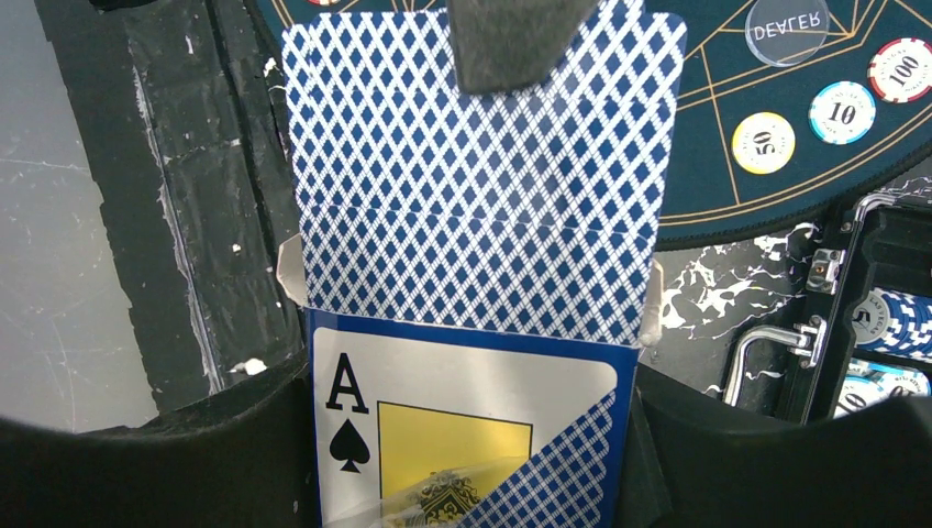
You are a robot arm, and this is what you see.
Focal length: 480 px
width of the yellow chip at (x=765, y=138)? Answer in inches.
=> 1.6 inches
